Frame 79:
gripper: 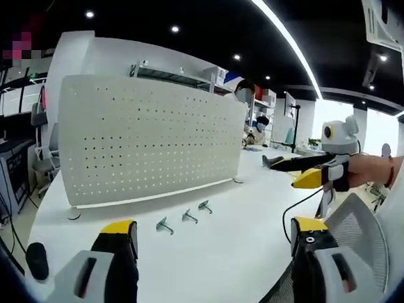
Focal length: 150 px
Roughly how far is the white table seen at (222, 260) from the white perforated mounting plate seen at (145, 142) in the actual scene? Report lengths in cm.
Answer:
Approximately 36.3 centimetres.
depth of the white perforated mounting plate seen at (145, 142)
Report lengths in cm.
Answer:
The depth is 40.8 centimetres.
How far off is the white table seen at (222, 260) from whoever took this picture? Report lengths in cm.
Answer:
I'd say 23.7 centimetres.
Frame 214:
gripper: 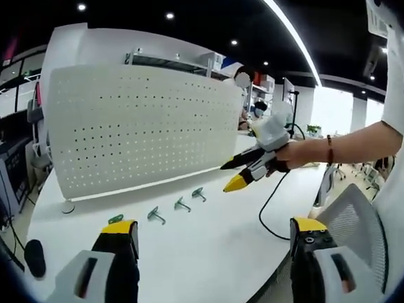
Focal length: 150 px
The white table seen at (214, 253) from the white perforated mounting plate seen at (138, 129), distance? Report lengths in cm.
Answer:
Straight line: 36.7 centimetres.
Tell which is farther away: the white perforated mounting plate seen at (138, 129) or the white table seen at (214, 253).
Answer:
Farther: the white perforated mounting plate
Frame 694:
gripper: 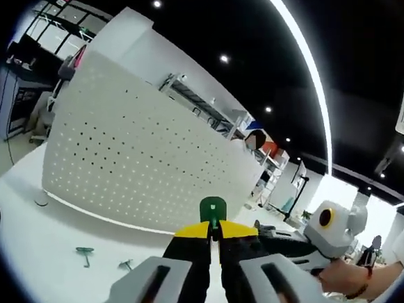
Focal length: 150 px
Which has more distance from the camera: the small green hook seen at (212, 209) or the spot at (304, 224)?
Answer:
Looks like the spot at (304, 224).
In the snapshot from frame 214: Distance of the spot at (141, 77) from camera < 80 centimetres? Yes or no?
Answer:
yes
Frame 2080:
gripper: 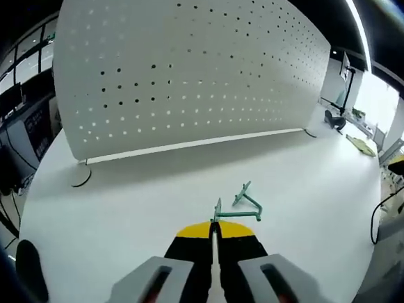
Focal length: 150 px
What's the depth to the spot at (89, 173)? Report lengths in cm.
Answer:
I'd say 19.6 centimetres.
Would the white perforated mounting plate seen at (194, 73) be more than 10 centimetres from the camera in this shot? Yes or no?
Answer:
yes
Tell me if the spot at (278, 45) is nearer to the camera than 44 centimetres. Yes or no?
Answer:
yes
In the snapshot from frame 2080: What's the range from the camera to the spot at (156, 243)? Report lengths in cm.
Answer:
Somewhere near 13.6 centimetres.
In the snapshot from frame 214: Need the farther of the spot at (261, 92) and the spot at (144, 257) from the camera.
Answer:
The spot at (261, 92) is the more distant one.
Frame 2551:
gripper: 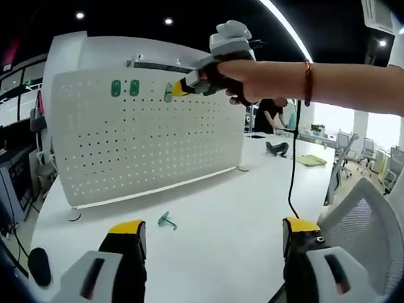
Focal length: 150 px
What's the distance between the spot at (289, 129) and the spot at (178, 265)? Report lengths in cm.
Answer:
It's about 219.4 centimetres.
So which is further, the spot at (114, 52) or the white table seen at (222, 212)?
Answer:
The spot at (114, 52) lies farther out.
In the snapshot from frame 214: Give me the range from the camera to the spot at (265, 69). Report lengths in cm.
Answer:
I'd say 426.2 centimetres.
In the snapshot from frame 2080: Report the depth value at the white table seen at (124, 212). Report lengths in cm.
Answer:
16.0 centimetres.
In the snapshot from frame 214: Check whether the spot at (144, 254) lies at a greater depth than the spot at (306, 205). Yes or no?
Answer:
no
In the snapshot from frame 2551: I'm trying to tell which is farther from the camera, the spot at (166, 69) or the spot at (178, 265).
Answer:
That would be the spot at (166, 69).
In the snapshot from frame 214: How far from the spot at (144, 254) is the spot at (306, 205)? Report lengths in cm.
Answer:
Just about 48.8 centimetres.
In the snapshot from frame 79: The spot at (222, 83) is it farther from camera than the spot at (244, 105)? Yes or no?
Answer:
yes
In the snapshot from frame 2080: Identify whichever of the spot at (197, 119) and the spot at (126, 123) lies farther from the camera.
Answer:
Farther: the spot at (197, 119)
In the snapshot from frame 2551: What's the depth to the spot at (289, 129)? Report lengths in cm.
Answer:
I'd say 187.0 centimetres.
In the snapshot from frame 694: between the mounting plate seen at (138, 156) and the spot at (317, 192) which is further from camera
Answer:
The farther one is the spot at (317, 192).
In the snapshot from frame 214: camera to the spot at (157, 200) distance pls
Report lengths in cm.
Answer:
Estimated at 38.9 centimetres.
